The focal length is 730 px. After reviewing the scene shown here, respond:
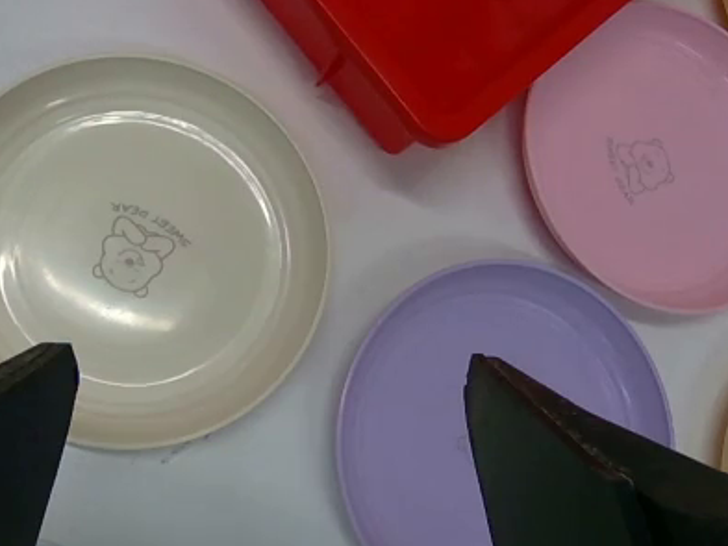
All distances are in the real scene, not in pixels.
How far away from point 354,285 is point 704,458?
0.788 ft

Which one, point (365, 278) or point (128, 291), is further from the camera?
point (365, 278)

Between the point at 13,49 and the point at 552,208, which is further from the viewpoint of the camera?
the point at 552,208

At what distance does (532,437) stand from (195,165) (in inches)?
12.25

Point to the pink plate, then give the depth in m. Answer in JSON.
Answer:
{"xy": [662, 154], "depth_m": 0.486}

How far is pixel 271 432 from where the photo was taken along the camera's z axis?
374 mm

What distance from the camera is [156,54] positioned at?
375 mm

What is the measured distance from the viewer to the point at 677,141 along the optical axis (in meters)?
0.491

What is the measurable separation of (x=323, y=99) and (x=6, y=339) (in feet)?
0.705

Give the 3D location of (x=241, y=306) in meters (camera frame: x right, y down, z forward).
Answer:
(-0.065, 0.018, 0.380)

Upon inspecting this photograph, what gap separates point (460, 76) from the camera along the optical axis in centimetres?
44.2

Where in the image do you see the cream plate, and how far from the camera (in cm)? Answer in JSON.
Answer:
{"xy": [125, 247], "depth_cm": 36.6}

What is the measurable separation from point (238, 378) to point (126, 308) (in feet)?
0.221

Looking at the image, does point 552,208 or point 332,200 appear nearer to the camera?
point 332,200

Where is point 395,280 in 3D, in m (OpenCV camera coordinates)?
(0.017, 0.004, 0.412)

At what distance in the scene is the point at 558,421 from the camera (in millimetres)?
105

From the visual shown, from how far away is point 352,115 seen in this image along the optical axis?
0.421 metres

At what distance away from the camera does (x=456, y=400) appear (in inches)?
16.13

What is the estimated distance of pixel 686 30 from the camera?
0.507 meters
